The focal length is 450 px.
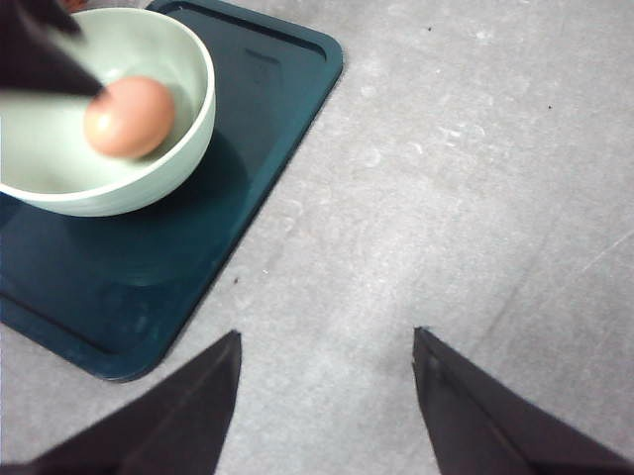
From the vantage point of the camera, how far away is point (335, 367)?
233 millimetres

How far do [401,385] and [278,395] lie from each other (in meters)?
0.063

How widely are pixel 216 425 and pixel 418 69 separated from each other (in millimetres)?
286

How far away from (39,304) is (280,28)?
0.794ft

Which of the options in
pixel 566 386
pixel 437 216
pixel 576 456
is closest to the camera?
pixel 576 456

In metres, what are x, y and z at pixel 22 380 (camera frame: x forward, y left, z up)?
(0.232, 0.157, -0.075)

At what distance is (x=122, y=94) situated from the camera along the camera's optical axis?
0.255 m

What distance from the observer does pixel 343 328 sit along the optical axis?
0.242 metres

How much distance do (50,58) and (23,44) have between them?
1.1 cm

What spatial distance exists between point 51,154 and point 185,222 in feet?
0.279

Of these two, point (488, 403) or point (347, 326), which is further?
point (347, 326)

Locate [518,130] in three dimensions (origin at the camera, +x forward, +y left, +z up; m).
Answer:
(0.295, -0.126, 0.070)

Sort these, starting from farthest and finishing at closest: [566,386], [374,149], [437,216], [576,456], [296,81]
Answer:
1. [296,81]
2. [374,149]
3. [437,216]
4. [566,386]
5. [576,456]

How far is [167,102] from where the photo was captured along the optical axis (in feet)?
0.879

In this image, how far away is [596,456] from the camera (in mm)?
68

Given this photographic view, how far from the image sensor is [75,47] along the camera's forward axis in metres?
0.264

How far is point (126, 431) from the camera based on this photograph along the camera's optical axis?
0.075 m

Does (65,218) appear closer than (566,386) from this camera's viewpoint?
No

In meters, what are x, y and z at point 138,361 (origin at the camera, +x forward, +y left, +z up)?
(0.229, 0.095, -0.064)

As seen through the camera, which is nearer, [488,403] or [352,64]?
[488,403]

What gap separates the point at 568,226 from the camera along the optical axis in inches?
10.40

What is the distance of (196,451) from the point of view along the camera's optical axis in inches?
3.61

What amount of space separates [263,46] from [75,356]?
238 mm
